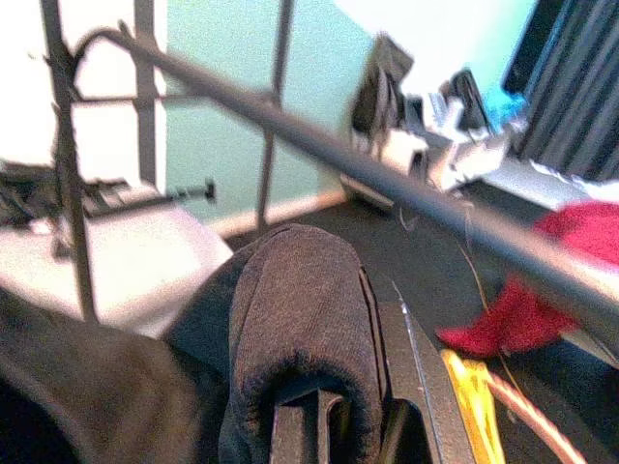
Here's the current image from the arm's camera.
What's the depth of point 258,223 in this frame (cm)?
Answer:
Its depth is about 76.3 cm.
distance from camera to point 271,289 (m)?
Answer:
About 0.082 m.
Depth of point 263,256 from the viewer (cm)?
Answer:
It's 9.4 cm away.
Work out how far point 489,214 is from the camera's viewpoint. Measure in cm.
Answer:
The depth is 24.5 cm.
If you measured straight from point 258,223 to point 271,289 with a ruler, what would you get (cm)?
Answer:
68.9 cm or so.
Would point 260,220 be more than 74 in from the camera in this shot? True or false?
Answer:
false
